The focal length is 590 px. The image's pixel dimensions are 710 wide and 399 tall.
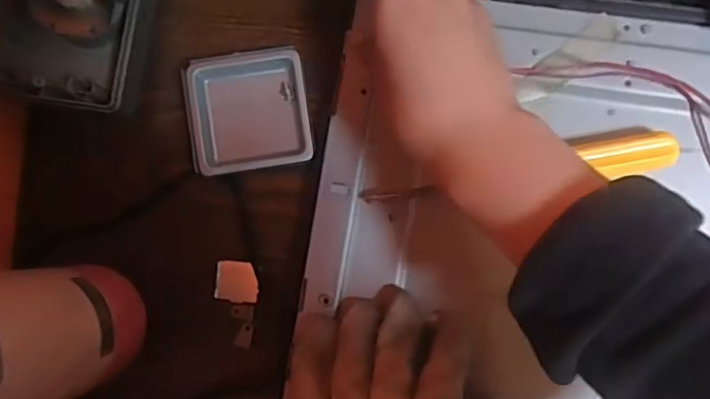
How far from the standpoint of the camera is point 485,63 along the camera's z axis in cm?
25.2

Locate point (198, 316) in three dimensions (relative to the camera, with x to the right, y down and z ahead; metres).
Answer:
(-0.095, 0.071, 0.359)

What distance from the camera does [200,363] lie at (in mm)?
358

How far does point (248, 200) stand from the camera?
36.3 cm

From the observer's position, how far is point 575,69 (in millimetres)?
322

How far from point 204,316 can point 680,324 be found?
263mm

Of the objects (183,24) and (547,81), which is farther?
(183,24)

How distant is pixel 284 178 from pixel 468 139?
0.501 feet

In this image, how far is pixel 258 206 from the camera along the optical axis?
1.189 ft

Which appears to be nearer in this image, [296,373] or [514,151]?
[514,151]

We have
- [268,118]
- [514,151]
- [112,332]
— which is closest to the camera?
[514,151]

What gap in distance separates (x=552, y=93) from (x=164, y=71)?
233 millimetres

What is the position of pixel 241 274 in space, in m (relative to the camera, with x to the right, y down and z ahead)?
(-0.069, 0.045, 0.355)

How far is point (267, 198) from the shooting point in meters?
0.363

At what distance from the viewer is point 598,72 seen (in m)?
0.322

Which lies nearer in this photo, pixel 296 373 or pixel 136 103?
pixel 296 373

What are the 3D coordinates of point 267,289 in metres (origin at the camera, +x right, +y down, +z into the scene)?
(-0.053, 0.054, 0.357)

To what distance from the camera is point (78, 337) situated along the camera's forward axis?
0.282 meters

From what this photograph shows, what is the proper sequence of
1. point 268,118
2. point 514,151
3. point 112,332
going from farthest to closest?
point 268,118, point 112,332, point 514,151

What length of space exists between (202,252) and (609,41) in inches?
10.32

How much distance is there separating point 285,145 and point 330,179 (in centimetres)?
4.2

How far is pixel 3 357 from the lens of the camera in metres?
0.229
